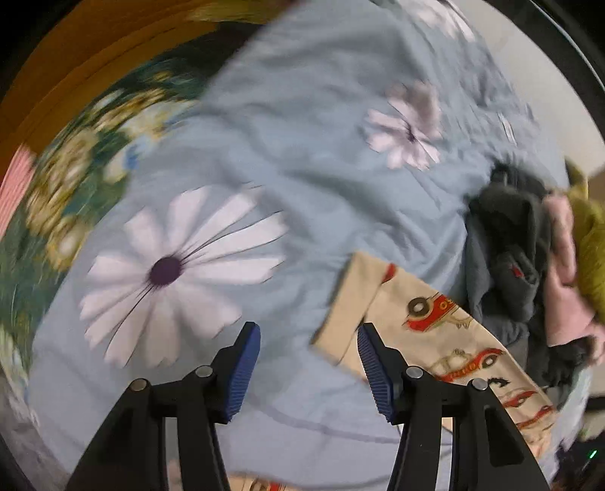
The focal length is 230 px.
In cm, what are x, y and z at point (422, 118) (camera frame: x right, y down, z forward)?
(15.8, -20.1, 24.2)

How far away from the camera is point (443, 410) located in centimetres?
6.1

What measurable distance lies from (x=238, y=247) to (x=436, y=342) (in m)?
0.218

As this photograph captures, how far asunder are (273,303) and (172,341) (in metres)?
0.105

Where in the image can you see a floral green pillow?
(64,196)

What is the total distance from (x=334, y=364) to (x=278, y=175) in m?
0.198

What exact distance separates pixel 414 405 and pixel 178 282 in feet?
0.704

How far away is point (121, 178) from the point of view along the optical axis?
9.54 inches

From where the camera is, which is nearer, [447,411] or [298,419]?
[447,411]

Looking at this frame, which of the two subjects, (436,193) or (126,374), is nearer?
(126,374)

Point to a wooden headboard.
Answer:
[76,64]

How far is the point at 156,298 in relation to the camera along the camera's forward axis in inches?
7.62

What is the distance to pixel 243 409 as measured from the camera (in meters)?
0.181

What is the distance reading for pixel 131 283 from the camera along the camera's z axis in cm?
19.1

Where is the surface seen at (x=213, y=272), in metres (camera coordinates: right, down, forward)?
(-0.088, 0.006, 0.211)

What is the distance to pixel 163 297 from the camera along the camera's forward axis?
195mm

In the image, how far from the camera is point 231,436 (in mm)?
171

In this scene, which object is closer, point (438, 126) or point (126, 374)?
point (126, 374)

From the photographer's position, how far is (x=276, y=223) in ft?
0.749
